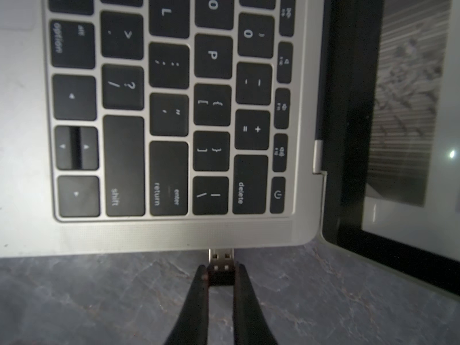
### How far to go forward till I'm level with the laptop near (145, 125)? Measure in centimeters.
The approach depth from the fingertips to the laptop near (145, 125) is about 1.6 cm.

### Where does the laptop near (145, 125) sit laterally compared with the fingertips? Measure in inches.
Lining my fingers up with the laptop near (145, 125) takes a sideways move of 1.2 in left.

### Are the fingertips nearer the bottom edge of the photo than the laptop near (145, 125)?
Yes.

